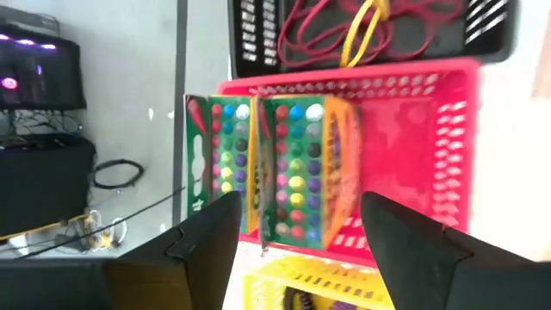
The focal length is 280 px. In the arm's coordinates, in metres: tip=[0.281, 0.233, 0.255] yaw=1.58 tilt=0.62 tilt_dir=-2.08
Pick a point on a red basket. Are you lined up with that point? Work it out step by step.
Red basket: at (399, 100)
Where the gripper would land if it went straight down: (325, 196)
Error right in the picture ~ 0.016 m
Error up in the picture ~ 0.054 m
Picture right, in the arm's axes = (cos(yaw), sin(yaw)) = (cos(1.58), sin(1.58)) = (-0.009, 1.000)
Picture up, in the arm's axes = (-sin(yaw), cos(yaw)) = (-1.000, -0.009)
Move = error right * picture right + error up * picture up = 0.016 * (-0.009, 1.000) + 0.054 * (-1.000, -0.009) = (-0.054, 0.016) m
Target = tip + move = (0.281, 0.233) + (-0.054, 0.016) = (0.227, 0.249) m
Length of the move = sqrt((-0.054)**2 + 0.016**2) = 0.056 m
Lined up (within 0.02 m)? 0.056 >= 0.02, so no
